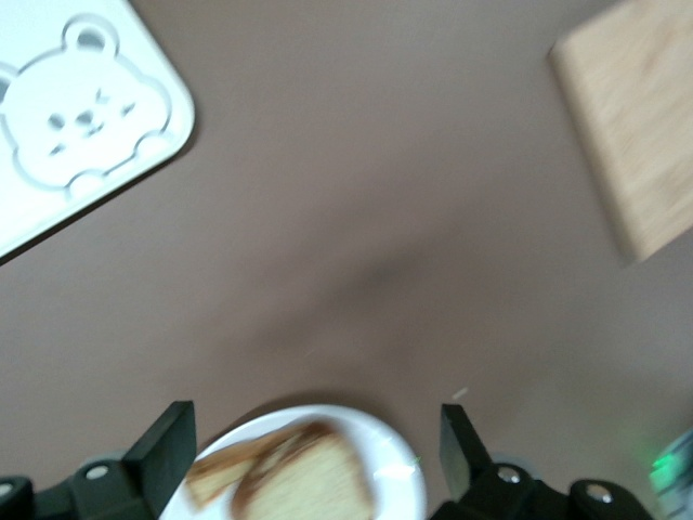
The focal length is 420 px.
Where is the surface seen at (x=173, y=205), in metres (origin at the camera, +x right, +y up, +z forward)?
(-0.138, 0.044, 0.328)

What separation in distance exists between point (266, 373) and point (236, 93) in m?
0.232

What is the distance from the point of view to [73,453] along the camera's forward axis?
1.081ft

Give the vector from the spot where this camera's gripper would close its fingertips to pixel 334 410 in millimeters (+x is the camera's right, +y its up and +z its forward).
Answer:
(-2, -62, 180)

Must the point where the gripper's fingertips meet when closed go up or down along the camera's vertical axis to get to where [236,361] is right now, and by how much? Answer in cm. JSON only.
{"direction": "down", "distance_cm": 2.5}

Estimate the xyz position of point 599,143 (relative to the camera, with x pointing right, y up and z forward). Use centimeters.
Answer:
(24.5, 11.6, 40.7)

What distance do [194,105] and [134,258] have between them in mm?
127

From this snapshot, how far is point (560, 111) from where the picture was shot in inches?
15.92

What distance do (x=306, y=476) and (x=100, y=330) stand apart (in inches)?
7.70

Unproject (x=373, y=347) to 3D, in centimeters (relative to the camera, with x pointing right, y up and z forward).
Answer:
(2.2, -7.8, 38.4)

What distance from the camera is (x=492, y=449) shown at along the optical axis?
1.415 ft

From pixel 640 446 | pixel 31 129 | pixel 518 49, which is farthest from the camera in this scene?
pixel 640 446

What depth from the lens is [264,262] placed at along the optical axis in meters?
0.351

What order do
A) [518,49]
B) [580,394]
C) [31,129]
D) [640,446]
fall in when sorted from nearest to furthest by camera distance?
1. [31,129]
2. [518,49]
3. [580,394]
4. [640,446]

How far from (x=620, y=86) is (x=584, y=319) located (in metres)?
0.234

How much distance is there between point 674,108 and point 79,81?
1.762 feet

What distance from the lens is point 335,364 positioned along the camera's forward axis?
377 mm

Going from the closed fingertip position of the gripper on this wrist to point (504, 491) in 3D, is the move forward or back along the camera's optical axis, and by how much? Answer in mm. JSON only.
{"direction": "back", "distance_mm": 66}

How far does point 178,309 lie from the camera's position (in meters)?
0.338

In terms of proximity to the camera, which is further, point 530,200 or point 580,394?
point 580,394

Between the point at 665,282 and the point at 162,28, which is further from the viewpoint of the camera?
the point at 665,282

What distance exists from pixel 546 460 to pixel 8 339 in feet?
1.687

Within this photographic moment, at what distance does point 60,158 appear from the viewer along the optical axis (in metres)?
0.300

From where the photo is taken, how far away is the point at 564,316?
435mm

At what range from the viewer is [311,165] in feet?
1.152

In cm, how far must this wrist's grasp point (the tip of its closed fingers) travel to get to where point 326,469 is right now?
19.0
